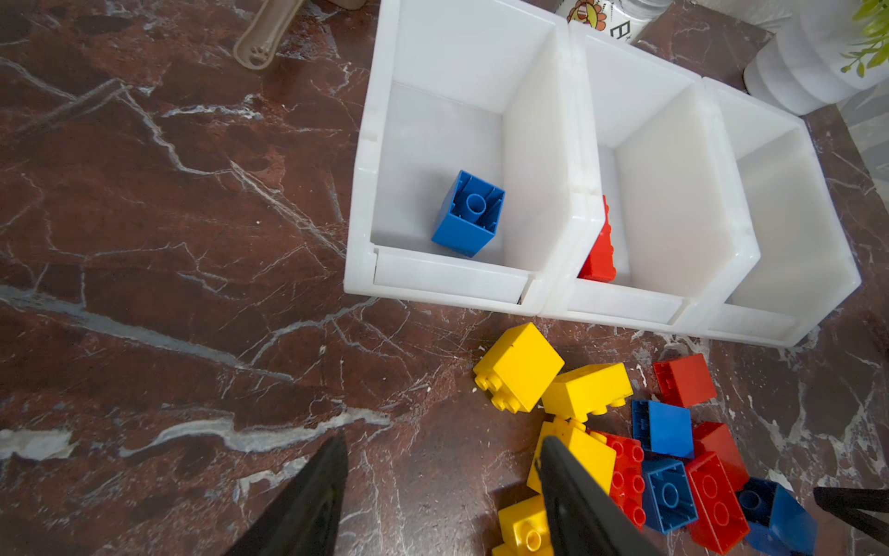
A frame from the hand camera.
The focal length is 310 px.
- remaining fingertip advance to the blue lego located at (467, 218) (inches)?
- 5.0 inches.
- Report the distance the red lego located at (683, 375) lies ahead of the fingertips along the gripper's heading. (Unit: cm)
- 11.9 centimeters.
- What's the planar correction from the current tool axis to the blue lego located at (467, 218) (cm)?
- 1.8 centimeters to the right and 3.0 centimeters up.
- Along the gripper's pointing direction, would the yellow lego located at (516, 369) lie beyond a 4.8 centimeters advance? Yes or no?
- Yes.
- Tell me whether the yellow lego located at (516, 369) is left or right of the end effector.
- Right.
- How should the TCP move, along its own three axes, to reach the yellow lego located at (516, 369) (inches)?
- 1.8 inches to the right, 1.6 inches down and 3.1 inches forward.
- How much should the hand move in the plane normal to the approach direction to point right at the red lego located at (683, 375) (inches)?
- 7.4 inches to the right and 3.3 inches down.
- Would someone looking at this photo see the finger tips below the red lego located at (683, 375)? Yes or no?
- Yes.
